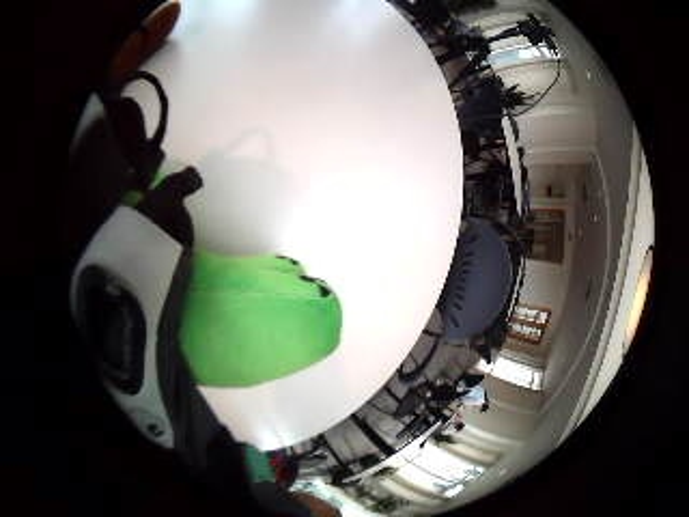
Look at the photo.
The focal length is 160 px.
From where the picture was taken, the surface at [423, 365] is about 52.4 centimeters away.
